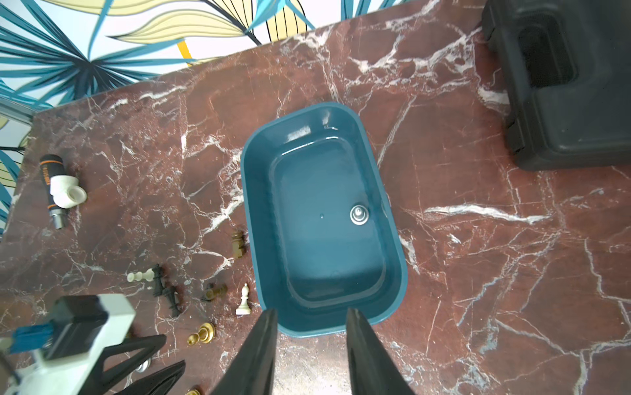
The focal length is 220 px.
Looking at a transparency of this image from its reverse side, is the black case at pixel x=562, y=43 to the left or right?
Left.
Which half of a mirrored copy of this photo contains the gold pawn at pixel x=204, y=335, right or left?
Right.
Would it be wrong to say the gold pawn is in the left half of the picture?
No.
